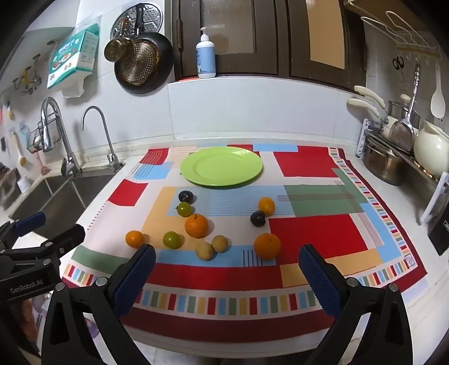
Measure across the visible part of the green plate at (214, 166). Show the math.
Physical span ≈ 21.6 cm
Edge pixels: (180, 166), (262, 166)
Span in the image = 262 − 180 = 82 px
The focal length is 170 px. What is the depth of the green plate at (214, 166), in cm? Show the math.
Distance from the camera = focal length × physical span ÷ span in the image = 170 × 21.6 ÷ 82 = 44.8 cm
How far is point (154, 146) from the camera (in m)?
0.572
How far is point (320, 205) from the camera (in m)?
0.332
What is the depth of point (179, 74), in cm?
48.6
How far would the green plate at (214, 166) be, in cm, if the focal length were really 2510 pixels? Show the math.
Distance from the camera = focal length × physical span ÷ span in the image = 2510 × 21.6 ÷ 82 = 661.2 cm
